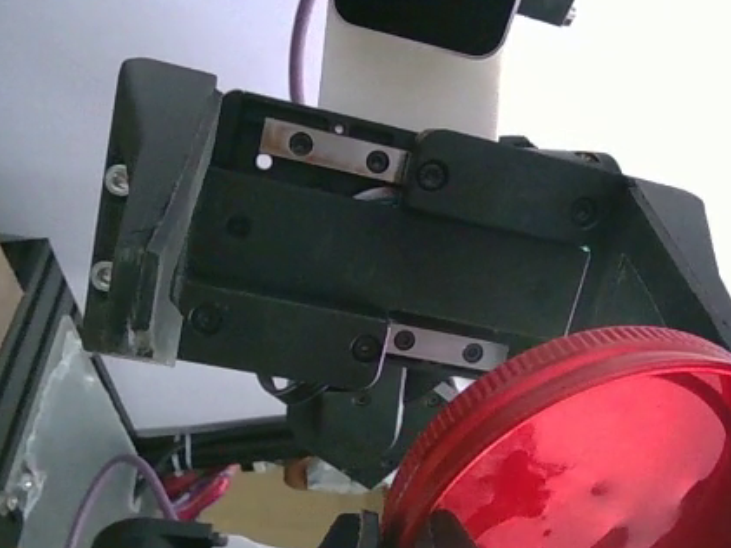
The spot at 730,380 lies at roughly 0.096 m from the camera.
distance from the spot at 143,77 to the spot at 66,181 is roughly 0.452 m
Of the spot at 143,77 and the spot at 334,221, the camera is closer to the spot at 143,77.
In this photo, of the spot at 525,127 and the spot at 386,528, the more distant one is the spot at 525,127.
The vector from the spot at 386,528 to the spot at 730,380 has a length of 0.055 m.
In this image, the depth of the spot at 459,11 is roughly 0.157 m.
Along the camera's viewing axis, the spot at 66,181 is 0.547 m out.
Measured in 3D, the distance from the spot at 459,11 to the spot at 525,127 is 0.405 m.
